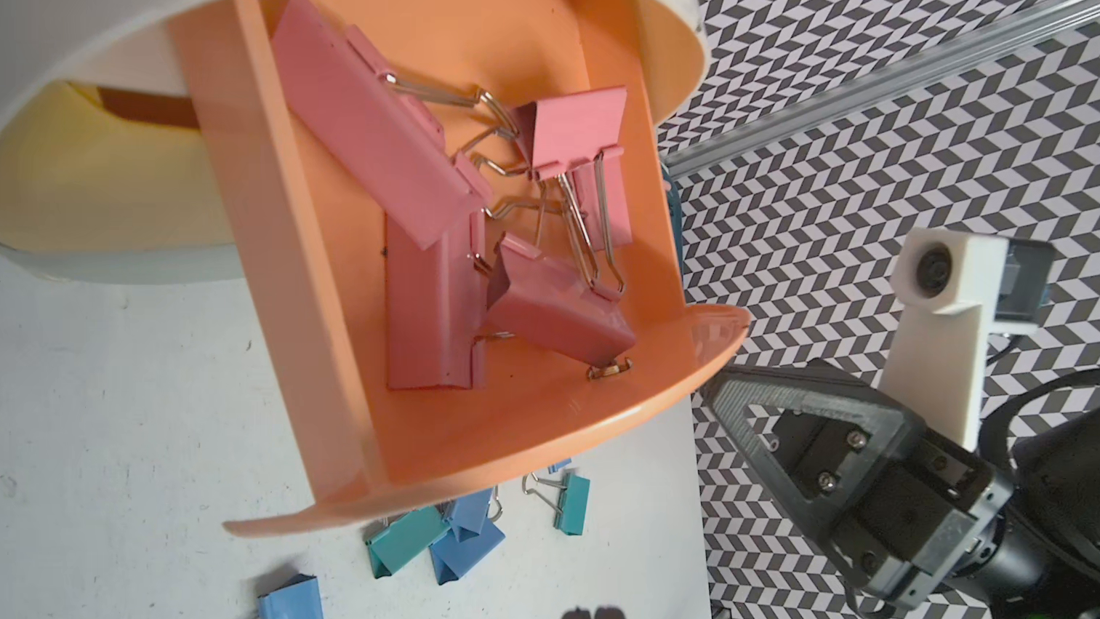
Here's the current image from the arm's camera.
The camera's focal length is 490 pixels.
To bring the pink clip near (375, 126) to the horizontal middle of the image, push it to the right.
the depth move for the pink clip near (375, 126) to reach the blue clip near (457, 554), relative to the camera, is farther
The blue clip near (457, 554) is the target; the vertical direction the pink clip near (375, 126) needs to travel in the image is down.
